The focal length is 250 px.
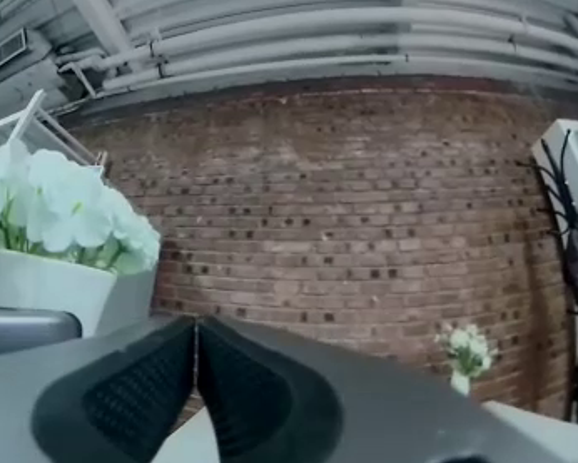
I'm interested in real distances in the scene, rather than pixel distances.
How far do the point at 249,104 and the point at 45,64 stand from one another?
5.218 feet

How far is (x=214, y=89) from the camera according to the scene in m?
1.51

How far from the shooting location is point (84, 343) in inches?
2.36

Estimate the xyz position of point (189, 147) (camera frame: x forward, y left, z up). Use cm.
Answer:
(135.1, 57.1, 49.4)

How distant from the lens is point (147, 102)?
149.6 cm

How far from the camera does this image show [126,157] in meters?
1.33

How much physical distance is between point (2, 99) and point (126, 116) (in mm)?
1402

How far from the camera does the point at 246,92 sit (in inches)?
58.68

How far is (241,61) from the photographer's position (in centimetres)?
126.7

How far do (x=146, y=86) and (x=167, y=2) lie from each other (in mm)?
607

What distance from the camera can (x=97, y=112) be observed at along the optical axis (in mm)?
1491

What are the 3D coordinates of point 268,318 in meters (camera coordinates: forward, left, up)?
(1.082, 0.076, -0.369)

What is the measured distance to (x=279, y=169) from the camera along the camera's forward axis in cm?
130.5

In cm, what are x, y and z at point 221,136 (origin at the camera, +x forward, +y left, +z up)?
(137.5, 37.7, 56.0)

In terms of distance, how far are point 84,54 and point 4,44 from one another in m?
0.78

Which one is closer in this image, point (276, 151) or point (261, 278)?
point (261, 278)

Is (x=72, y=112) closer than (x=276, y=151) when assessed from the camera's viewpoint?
No

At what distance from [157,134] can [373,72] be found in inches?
59.10

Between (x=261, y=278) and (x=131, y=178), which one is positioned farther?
(x=131, y=178)

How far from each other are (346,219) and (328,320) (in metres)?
0.45

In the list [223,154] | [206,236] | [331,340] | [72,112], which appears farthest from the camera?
[72,112]

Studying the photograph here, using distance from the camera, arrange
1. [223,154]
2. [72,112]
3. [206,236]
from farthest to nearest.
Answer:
[72,112] > [223,154] > [206,236]

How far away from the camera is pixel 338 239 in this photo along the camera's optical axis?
119.2 cm
